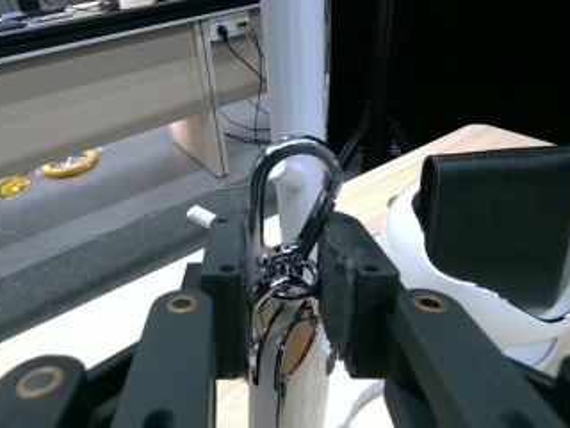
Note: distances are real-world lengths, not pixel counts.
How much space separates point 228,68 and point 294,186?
4.838 ft

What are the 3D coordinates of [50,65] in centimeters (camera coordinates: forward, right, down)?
(110.3, -70.7, -45.0)

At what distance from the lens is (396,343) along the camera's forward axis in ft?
0.239

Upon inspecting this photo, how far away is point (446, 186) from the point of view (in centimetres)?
24.5

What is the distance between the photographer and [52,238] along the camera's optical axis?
144.5 cm

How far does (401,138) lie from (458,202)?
1293 millimetres

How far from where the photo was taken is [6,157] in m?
1.134

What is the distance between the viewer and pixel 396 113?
1.460 metres

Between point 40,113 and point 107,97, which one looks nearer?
point 40,113

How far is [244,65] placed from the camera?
151.3 cm

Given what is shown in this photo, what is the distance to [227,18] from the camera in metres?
1.393

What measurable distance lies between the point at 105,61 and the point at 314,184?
1307 millimetres

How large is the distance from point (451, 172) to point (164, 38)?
1.293m

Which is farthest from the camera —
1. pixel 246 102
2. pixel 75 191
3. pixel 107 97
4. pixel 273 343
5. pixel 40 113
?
pixel 246 102

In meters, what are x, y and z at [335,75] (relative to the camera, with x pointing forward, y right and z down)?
(1.371, 0.174, -0.483)

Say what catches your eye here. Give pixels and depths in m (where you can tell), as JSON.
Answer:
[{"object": "small peg", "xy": [198, 214]}, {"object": "silver carabiner keychain", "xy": [293, 189], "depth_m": 0.133}]

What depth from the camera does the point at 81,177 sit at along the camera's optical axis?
180.6 centimetres

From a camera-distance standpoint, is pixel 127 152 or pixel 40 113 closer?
pixel 40 113
